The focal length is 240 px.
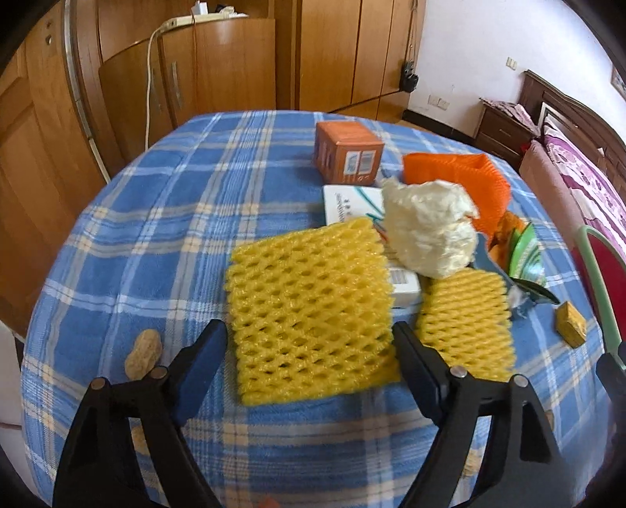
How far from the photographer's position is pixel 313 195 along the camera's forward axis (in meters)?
0.190

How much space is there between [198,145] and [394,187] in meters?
0.239

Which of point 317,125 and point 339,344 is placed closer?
point 339,344

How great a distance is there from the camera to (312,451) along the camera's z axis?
0.085 metres

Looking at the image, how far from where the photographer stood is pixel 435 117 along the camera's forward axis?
5.396 ft

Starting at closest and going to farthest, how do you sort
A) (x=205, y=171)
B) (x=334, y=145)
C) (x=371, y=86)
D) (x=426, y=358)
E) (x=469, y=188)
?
1. (x=426, y=358)
2. (x=469, y=188)
3. (x=334, y=145)
4. (x=205, y=171)
5. (x=371, y=86)

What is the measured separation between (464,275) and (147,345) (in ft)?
0.617

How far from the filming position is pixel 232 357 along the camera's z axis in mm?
111

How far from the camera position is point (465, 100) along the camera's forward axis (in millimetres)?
1357

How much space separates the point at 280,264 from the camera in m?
0.114

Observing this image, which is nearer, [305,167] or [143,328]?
[143,328]

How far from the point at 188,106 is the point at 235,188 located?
0.577 metres

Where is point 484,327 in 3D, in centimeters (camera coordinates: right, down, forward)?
(9.8, 3.9, 10.5)

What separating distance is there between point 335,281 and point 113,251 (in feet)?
0.564

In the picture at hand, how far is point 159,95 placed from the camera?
46.6cm

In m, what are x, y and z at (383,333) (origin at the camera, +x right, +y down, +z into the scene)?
(0.034, 0.034, 0.103)

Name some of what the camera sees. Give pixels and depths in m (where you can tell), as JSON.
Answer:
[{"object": "orange box", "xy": [346, 152], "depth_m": 0.170}, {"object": "orange foam net", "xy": [458, 176]}, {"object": "crumpled tissue", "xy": [427, 230], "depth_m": 0.108}, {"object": "blue plaid table", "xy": [137, 253], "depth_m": 0.145}, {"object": "white box", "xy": [344, 203], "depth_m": 0.157}, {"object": "large yellow foam net", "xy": [308, 313]}]

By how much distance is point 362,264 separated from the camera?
110mm
